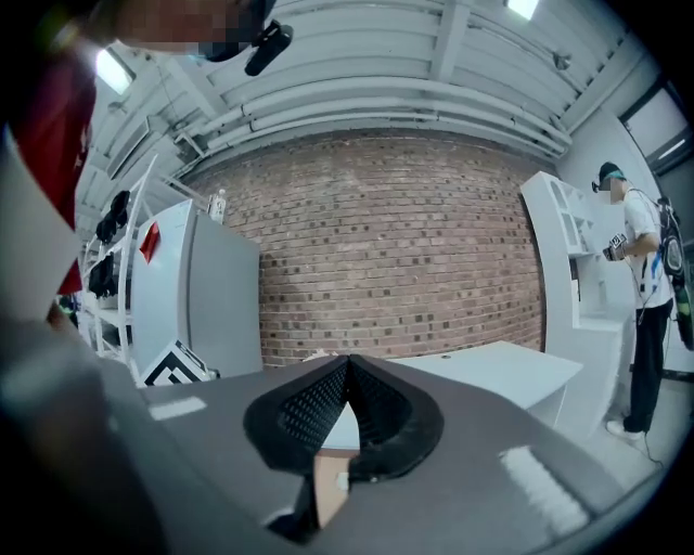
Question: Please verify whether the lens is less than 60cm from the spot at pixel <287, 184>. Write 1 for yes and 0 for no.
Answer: 0

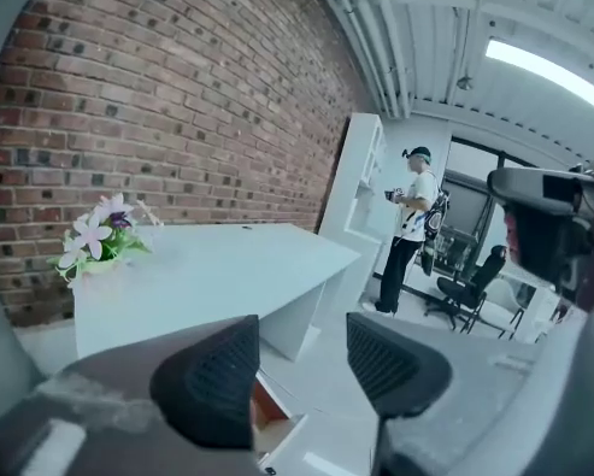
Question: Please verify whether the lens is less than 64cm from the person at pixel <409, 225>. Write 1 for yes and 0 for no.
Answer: 0

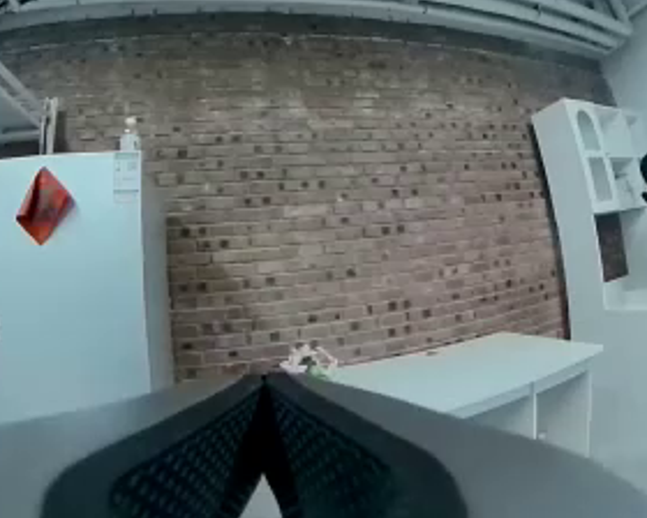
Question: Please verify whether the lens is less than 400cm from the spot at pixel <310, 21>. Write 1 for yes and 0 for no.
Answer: 1

